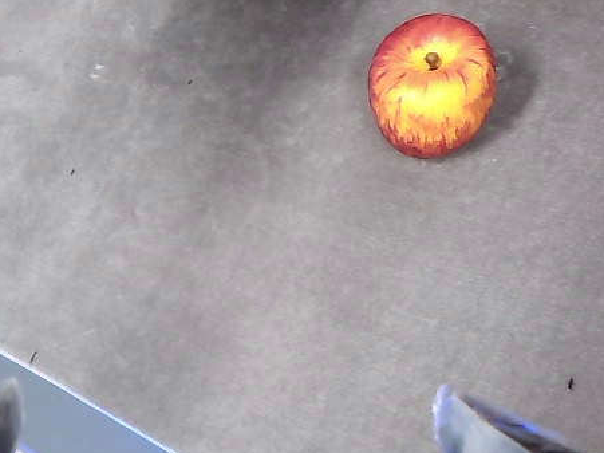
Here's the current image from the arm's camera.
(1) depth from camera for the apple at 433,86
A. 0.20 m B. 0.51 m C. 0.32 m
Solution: C
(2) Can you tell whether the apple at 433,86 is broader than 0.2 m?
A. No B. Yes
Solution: A
